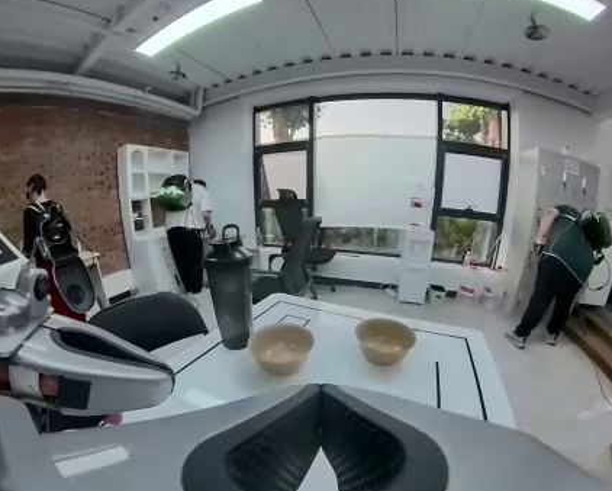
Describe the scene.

A white table with black line markings holds two tan bowls and a dark bottle, with gripper parts in the foreground. Behind it is a bright room with a brick wall, large windows, a white shelf and office chairs. Three people stand around the room, facing away or bent over, wearing or carrying gear on their backs.

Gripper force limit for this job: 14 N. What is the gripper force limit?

14 N

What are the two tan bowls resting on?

A white table

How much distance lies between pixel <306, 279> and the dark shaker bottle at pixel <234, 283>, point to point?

My estimate is 1.39 m.

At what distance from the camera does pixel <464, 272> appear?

Pixel <464, 272> sits about 2.19 m away.

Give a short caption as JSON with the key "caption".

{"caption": "Two tan bowls and a dark bottle on a white table in a bright room"}

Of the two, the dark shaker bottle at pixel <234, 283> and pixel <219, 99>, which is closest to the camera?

The dark shaker bottle at pixel <234, 283>.

